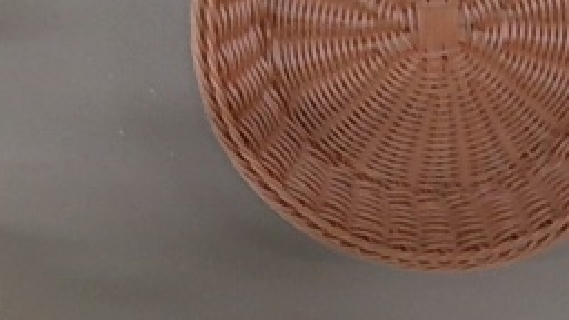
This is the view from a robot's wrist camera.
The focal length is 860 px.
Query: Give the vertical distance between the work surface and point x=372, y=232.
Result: 1.7 inches.
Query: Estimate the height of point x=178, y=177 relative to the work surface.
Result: 0.0 inches.
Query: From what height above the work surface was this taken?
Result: 21.8 inches.
